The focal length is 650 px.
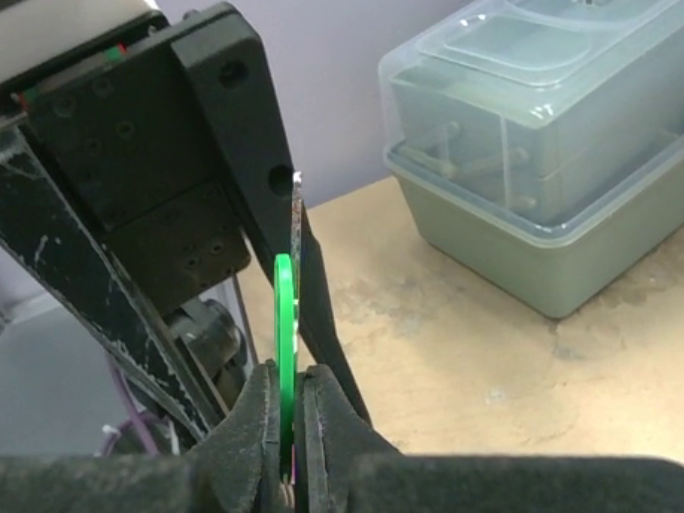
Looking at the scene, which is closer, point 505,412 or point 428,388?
point 505,412

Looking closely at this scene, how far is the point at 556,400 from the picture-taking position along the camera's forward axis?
1.707 ft

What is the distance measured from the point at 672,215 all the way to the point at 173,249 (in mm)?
508

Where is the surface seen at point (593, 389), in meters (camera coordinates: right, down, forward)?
(0.196, 0.104, 0.518)

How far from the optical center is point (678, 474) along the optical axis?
0.114 feet

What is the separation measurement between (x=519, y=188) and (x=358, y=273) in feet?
0.768

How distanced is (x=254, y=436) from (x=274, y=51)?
0.645m

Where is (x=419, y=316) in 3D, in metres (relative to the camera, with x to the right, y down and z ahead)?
(0.072, 0.057, 0.618)

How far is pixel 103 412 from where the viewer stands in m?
0.622

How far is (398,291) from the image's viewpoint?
0.650m

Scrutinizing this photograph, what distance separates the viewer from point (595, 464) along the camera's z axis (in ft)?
0.114

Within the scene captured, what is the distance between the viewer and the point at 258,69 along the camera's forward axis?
165 mm

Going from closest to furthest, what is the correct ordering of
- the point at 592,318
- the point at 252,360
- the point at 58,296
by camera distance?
the point at 58,296, the point at 592,318, the point at 252,360

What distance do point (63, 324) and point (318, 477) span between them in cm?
72.8

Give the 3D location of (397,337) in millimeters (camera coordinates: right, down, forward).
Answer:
(50, 75, 607)

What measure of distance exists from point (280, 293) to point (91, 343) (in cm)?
63.8

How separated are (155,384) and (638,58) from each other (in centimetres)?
43.8

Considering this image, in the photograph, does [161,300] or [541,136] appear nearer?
[161,300]

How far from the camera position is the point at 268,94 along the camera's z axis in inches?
6.68

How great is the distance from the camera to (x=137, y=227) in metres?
0.194

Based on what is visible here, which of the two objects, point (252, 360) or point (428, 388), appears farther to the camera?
point (252, 360)

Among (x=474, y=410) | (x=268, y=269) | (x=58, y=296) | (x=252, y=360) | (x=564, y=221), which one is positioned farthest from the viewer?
(x=252, y=360)

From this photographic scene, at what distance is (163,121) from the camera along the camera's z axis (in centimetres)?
17.7
